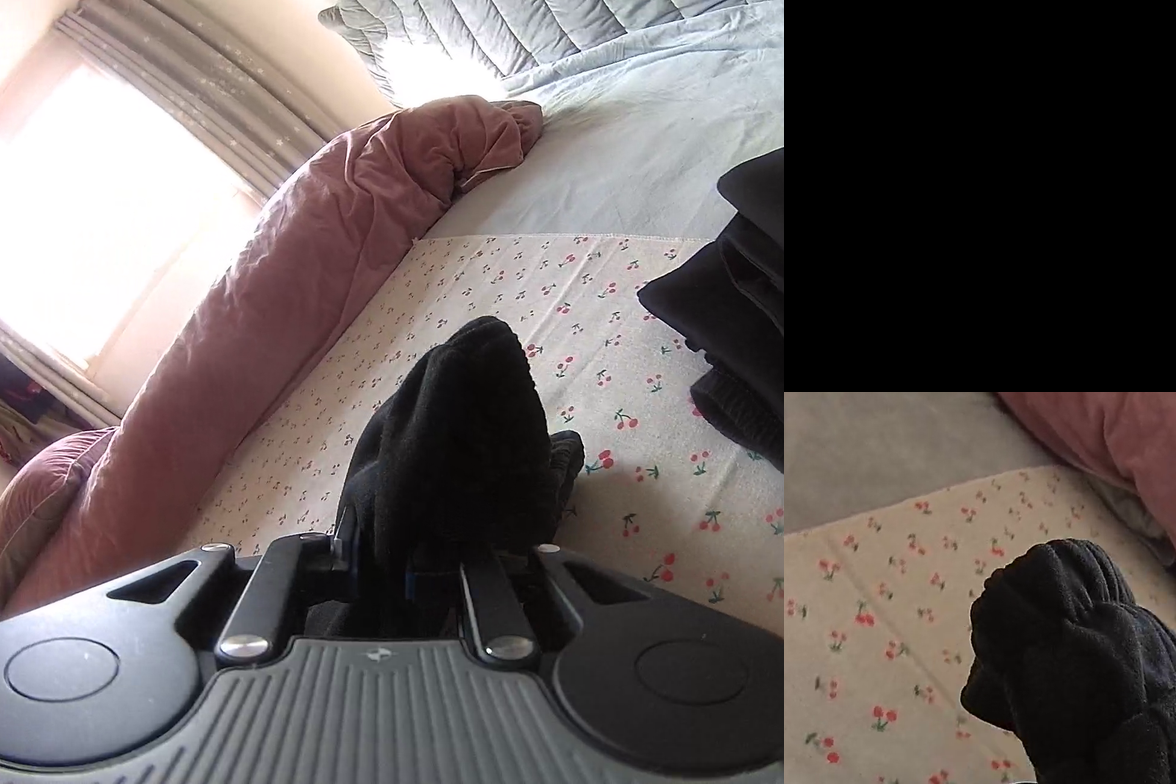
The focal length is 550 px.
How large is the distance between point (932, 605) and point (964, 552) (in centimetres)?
6.9

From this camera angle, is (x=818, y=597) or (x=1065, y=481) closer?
(x=818, y=597)

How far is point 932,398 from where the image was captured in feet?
1.733

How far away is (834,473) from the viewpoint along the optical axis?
39.0 cm

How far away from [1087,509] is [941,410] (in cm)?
19.5

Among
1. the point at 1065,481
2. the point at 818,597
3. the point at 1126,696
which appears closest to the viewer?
the point at 1126,696

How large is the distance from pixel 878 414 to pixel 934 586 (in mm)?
179

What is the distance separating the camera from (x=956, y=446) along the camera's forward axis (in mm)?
503

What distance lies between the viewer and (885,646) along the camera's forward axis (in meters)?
0.323

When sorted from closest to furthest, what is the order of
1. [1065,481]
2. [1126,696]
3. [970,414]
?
[1126,696]
[970,414]
[1065,481]

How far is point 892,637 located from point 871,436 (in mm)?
192

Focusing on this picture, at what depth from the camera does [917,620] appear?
0.352m

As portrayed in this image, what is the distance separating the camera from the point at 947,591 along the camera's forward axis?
0.387 meters

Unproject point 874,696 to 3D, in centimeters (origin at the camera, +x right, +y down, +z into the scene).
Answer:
(-6.0, 5.8, 29.7)

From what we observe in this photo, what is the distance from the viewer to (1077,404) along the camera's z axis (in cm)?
57.0

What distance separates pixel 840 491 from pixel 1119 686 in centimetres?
33.0

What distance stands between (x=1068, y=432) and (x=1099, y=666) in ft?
1.746

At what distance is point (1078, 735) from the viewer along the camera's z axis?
90mm

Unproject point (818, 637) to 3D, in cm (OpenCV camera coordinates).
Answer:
(-9.1, 2.5, 29.9)

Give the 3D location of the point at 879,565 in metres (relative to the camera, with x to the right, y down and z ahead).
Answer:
(-0.067, -0.015, 0.363)

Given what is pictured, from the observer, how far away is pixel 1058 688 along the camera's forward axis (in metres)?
0.092

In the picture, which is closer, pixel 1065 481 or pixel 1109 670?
pixel 1109 670
